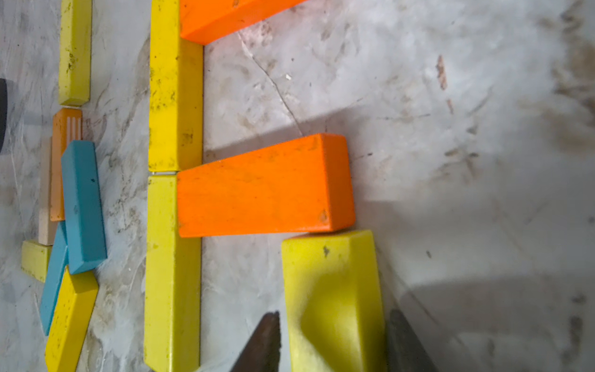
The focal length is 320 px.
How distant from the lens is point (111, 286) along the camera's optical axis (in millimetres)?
248

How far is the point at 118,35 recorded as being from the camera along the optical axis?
0.799ft

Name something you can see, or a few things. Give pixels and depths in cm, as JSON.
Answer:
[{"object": "yellow plank", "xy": [333, 284], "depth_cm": 9.6}]

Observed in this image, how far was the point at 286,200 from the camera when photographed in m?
0.108

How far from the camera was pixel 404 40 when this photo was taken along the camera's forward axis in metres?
0.092

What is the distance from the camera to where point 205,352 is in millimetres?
170

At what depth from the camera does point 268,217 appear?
0.114 meters

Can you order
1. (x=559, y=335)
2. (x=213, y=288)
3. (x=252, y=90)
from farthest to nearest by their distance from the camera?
(x=213, y=288) > (x=252, y=90) > (x=559, y=335)

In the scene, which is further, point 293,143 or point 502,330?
point 293,143

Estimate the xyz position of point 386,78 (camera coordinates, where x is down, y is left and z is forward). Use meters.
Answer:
(-0.032, -0.029, 0.097)

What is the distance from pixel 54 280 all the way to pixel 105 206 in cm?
8.2

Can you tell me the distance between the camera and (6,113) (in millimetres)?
521

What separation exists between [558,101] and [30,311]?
508 millimetres

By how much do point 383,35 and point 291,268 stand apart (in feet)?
0.251

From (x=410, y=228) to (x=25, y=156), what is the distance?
1.644 feet

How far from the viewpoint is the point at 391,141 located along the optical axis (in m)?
0.097

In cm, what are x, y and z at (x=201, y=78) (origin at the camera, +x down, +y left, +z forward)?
(-5.2, 4.8, 16.5)
